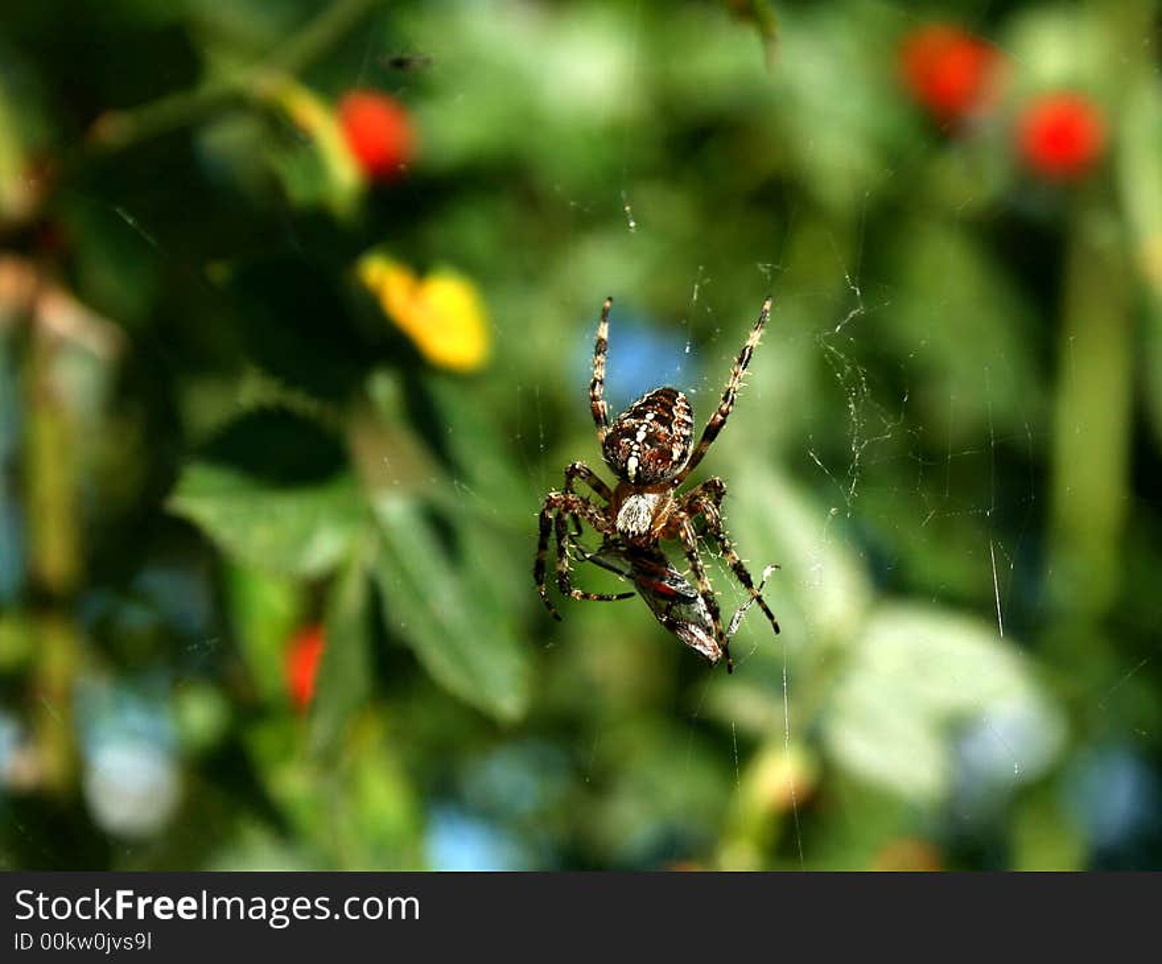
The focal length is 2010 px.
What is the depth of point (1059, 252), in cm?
36.8
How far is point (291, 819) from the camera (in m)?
0.265
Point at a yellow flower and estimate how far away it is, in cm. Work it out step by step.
Position in the image: (432, 312)
Edge pixels: (362, 258), (487, 355)
Span in pixels = sqrt((487 - 362)^2 + (355 - 258)^2) = 158 px
Physical span ≈ 2.1 cm
Distance from the camera = focal length * physical span / span in pixels = 2010 * 2.1 / 158 = 26.7 cm
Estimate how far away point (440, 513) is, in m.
0.246
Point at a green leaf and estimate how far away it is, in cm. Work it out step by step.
Position in the image: (936, 701)
Edge pixels: (831, 693), (1058, 712)
Span in pixels = sqrt((1058 - 831)^2 + (712 - 693)^2) = 228 px
Physical span ≈ 3.1 cm
Distance from the camera = focal length * physical span / span in pixels = 2010 * 3.1 / 228 = 27.3 cm
